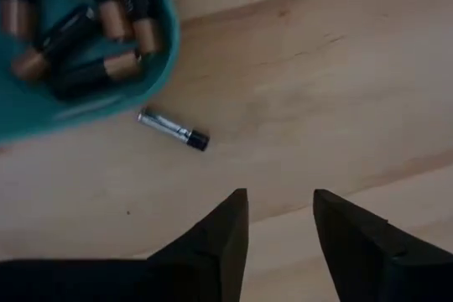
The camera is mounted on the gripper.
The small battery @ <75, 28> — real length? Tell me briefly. Maybe 2.0 inches.
